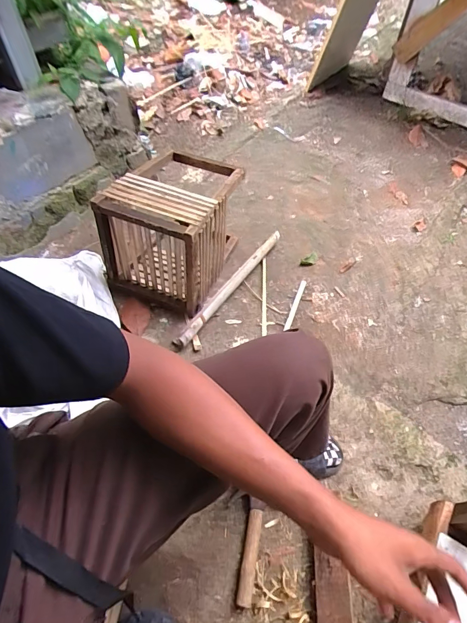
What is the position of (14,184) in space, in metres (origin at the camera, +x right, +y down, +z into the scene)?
(-0.625, -0.361, 1.061)

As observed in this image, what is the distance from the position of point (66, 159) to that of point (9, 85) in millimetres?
223

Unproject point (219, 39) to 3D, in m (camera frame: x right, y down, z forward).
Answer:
(-0.068, -1.348, 1.842)

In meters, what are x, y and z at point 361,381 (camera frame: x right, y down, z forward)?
(0.351, 0.190, 1.014)

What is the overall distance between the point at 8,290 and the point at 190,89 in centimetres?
174.5

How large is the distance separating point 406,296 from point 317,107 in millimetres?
1196

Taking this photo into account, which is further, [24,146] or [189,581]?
[24,146]

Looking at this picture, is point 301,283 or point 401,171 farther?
point 401,171

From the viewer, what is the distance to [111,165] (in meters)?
1.278

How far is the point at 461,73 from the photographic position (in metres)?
2.183

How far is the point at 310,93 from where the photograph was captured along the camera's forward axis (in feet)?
6.367

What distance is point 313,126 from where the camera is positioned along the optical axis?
1.777m

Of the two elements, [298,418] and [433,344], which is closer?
[298,418]

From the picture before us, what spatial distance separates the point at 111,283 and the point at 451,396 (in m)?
1.015

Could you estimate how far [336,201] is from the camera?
144.5cm

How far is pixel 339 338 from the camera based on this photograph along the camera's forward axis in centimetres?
109.6

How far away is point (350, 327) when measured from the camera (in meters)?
1.112

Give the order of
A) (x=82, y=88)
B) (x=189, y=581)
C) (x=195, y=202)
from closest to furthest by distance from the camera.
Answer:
(x=189, y=581), (x=195, y=202), (x=82, y=88)

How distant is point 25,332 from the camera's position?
27.5 centimetres

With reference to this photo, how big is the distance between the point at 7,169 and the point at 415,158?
161.5cm

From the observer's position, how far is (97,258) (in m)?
1.166

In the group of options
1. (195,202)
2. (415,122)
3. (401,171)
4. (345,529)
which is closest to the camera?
(345,529)

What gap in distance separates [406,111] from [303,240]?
3.680 feet
